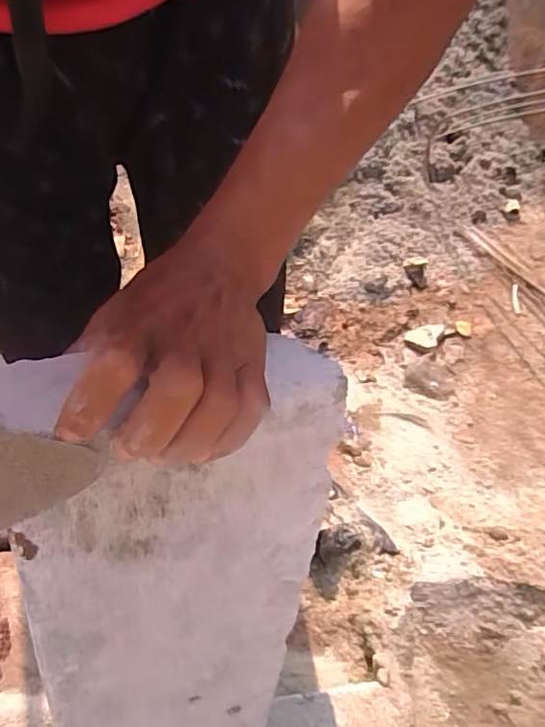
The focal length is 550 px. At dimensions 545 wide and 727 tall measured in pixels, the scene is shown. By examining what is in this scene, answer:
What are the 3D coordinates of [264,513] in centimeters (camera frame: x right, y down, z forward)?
(-0.8, 9.7, 33.8)

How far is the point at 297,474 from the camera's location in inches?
13.06

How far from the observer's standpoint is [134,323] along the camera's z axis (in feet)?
0.829

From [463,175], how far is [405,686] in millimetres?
1390

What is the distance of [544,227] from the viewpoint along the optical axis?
5.258ft

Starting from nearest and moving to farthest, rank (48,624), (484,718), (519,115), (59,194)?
(48,624) → (59,194) → (484,718) → (519,115)

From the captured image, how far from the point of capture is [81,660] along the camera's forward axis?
1.081 ft

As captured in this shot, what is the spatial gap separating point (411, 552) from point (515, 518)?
8.04 inches

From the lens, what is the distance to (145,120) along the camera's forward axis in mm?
517

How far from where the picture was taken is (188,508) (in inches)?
12.07

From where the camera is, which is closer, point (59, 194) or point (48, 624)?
point (48, 624)

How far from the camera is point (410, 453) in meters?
1.111

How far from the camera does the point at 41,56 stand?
407 millimetres

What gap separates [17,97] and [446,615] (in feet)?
2.796

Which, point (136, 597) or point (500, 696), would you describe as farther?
point (500, 696)

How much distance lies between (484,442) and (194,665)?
885mm

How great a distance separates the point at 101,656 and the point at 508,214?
5.257 feet

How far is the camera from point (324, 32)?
1.085ft

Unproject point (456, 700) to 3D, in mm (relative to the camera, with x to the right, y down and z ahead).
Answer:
(255, 492, 788)

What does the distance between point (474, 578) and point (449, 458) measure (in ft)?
0.947

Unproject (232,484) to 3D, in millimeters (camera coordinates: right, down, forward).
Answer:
(-27, 73, 312)

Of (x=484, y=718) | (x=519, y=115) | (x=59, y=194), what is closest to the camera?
(x=59, y=194)
